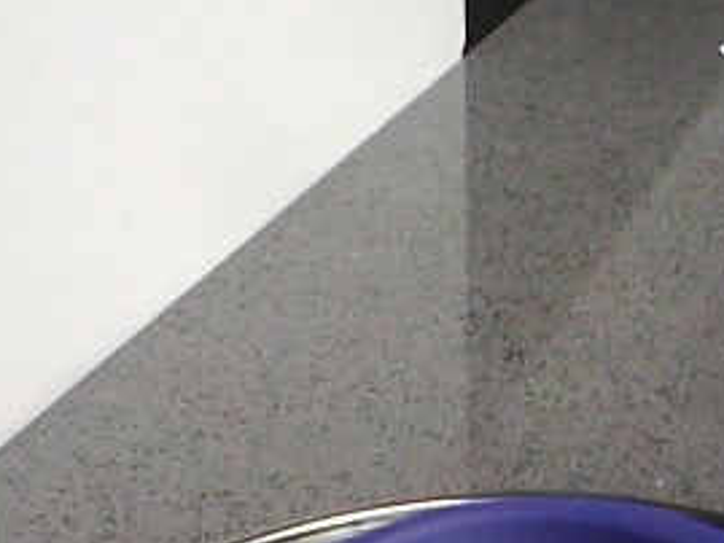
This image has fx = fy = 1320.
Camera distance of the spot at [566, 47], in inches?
Estimated at 29.6 inches.
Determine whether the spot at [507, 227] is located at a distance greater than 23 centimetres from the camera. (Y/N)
Y
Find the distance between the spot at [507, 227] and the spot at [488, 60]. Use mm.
Roughly 193 millimetres in a straight line.
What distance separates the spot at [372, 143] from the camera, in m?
Depth: 0.644 metres.
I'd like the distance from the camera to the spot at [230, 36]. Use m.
Close to 0.534 metres.
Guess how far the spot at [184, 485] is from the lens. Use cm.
Approximately 42.0 centimetres.
